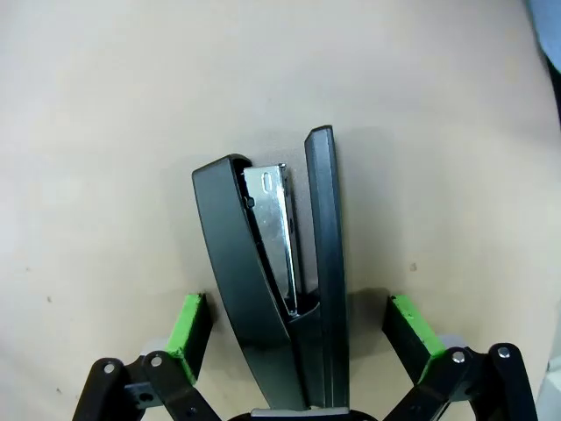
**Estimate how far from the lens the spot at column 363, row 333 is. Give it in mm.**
About 142 mm

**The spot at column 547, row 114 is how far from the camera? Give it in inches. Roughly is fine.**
About 5 in

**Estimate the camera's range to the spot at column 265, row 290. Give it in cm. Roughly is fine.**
About 11 cm

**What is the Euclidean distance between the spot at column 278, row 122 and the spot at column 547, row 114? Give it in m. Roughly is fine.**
About 0.14 m

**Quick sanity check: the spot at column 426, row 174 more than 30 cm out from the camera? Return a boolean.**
False

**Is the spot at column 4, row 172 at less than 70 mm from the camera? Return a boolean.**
False

